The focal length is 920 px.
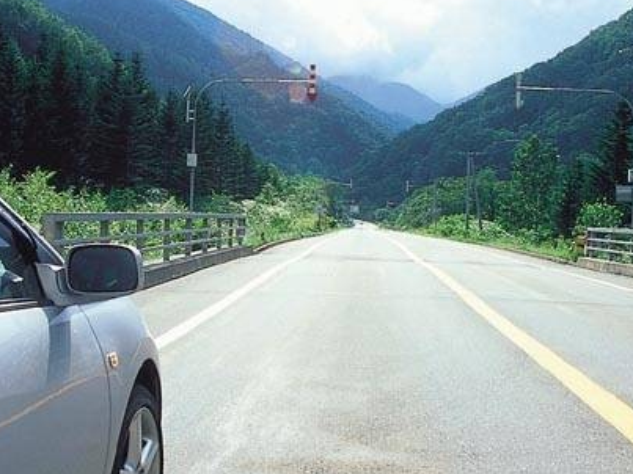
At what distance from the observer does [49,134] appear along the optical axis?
76234 mm

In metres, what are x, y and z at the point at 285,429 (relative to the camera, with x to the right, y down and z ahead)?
(-0.19, 1.19, 5.63)

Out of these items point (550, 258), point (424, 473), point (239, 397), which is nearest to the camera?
point (424, 473)

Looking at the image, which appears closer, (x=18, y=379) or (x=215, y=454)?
(x=18, y=379)

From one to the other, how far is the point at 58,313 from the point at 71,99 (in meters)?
80.3

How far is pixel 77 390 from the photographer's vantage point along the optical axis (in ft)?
8.70

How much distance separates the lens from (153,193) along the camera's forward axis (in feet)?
259

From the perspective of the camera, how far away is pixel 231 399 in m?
6.45

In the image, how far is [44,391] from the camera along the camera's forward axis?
2384 mm

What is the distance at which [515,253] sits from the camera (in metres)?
43.5

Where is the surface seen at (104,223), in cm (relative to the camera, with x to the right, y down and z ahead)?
(-302, -19, 1302)

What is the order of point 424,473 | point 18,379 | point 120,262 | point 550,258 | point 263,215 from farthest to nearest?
point 263,215, point 550,258, point 424,473, point 120,262, point 18,379

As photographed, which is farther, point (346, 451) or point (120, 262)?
point (346, 451)

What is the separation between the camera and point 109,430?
294cm

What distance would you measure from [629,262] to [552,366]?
18.5 m

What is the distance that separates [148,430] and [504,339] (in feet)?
22.3

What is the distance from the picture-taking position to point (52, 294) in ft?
9.16

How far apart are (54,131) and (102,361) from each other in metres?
77.3

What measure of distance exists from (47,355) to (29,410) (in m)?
0.27

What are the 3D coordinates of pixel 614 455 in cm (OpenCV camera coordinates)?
(167, 123, 512)

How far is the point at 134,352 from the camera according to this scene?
336cm

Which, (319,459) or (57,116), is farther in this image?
(57,116)

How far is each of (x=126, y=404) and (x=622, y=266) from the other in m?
23.7
